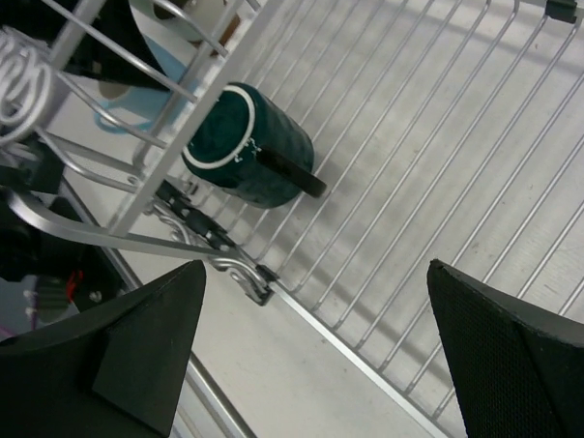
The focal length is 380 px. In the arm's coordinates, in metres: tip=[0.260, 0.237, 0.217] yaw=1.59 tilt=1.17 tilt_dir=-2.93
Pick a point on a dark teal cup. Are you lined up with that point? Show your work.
Dark teal cup: pixel (248, 148)
Going straight down, the gripper lands at: (413, 286)
Error right in the picture ~ -0.089 m
Error up in the picture ~ 0.094 m
Picture right, in the arm's axes = (cos(yaw), sin(yaw)) = (cos(1.59), sin(1.59)) = (-0.019, 1.000)
Picture up, in the arm's axes = (-sin(yaw), cos(yaw)) = (-1.000, -0.019)
Move = error right * picture right + error up * picture up = -0.089 * (-0.019, 1.000) + 0.094 * (-1.000, -0.019) = (-0.092, -0.091) m
New position = tip + move = (0.260, 0.237) + (-0.092, -0.091) = (0.168, 0.146) m
Length of the move = sqrt((-0.092)**2 + (-0.091)**2) = 0.129 m
Lined up (within 0.02 m)? 0.129 >= 0.02, so no
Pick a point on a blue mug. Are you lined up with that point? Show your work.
Blue mug: pixel (142, 102)
Going straight down, the gripper lands at: (413, 286)
Error right in the picture ~ -0.255 m
Error up in the picture ~ 0.194 m
Picture right, in the arm's axes = (cos(yaw), sin(yaw)) = (cos(1.59), sin(1.59)) = (-0.019, 1.000)
Picture up, in the arm's axes = (-sin(yaw), cos(yaw)) = (-1.000, -0.019)
Move = error right * picture right + error up * picture up = -0.255 * (-0.019, 1.000) + 0.194 * (-1.000, -0.019) = (-0.189, -0.259) m
New position = tip + move = (0.260, 0.237) + (-0.189, -0.259) = (0.071, -0.022) m
Length of the move = sqrt((-0.189)**2 + (-0.259)**2) = 0.321 m
Lined up (within 0.02 m)? 0.321 >= 0.02, so no
